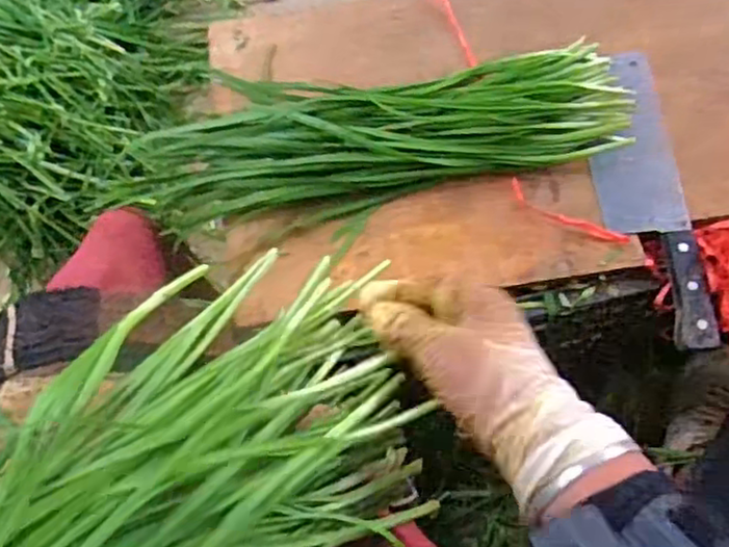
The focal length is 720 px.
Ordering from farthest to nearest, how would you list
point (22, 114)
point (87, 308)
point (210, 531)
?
point (22, 114) > point (87, 308) > point (210, 531)

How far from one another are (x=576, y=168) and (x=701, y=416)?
29.9 cm

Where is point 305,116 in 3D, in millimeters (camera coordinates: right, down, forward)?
(-50, -132, 605)

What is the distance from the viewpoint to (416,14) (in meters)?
0.677

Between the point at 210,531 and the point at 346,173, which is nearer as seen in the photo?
the point at 210,531

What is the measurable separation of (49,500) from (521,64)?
0.497 meters

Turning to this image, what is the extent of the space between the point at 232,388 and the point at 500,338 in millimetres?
140

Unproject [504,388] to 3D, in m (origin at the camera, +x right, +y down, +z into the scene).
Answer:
(0.068, 0.056, 0.347)

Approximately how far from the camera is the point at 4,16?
872 millimetres

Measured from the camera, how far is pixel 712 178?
60.3 cm

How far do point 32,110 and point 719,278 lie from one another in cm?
73.0

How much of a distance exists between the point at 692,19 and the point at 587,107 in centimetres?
14.6

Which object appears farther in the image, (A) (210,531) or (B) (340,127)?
(B) (340,127)

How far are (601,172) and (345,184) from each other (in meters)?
0.221

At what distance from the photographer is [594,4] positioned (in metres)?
0.677

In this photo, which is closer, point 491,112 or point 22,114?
point 491,112

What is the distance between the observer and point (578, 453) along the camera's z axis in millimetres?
326

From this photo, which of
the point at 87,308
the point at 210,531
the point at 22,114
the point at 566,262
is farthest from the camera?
the point at 22,114

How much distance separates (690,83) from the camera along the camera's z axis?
2.008 feet

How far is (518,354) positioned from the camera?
357 mm

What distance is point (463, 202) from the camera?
1.960 ft

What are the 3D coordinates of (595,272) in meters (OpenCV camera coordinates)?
(0.186, 0.000, 0.575)

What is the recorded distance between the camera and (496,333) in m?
0.368
